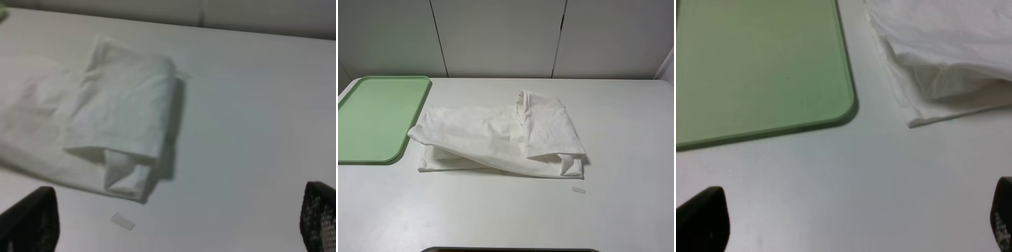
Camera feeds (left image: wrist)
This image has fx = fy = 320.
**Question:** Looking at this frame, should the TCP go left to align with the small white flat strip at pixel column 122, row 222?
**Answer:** yep

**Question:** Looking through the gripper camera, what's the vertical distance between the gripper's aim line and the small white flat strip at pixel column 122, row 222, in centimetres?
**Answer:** down by 15.9 centimeters

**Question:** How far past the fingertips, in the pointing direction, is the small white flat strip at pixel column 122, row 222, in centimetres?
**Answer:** 18.9 centimeters

